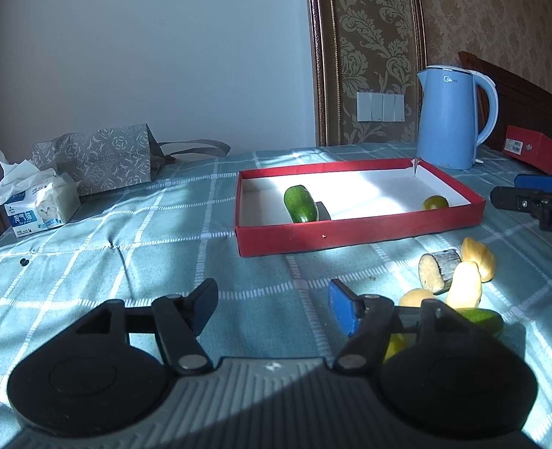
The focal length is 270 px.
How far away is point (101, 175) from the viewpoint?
449 millimetres

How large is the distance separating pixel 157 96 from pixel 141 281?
2.061 ft

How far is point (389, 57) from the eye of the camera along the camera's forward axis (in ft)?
2.172

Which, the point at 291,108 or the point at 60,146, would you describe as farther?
the point at 291,108

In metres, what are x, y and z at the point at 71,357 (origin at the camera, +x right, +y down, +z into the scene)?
(-0.054, 0.036, 0.050)

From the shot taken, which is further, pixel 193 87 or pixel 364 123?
pixel 364 123

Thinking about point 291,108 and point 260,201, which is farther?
point 291,108

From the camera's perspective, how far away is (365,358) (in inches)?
2.43

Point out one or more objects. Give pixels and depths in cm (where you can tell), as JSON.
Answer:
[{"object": "shallow red tray", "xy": [358, 231], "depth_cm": 26.3}, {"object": "green cucumber", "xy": [300, 204], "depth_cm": 29.9}, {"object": "tissue pack", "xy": [39, 207], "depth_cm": 32.3}, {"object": "red box", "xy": [533, 148]}, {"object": "blue kettle", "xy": [450, 117], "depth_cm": 46.8}, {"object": "green fruit", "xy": [482, 320]}]

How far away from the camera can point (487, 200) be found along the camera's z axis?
35.4 centimetres

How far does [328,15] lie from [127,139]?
2.002ft

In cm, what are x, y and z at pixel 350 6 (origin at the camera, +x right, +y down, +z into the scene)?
(21.8, -62.4, 57.2)

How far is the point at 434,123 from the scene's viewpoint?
0.498 meters

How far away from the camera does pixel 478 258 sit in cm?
20.1

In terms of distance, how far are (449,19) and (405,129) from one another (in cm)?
54.6

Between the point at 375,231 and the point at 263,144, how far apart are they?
567mm

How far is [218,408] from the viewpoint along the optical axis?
0.149 feet

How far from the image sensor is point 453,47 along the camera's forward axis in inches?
27.86
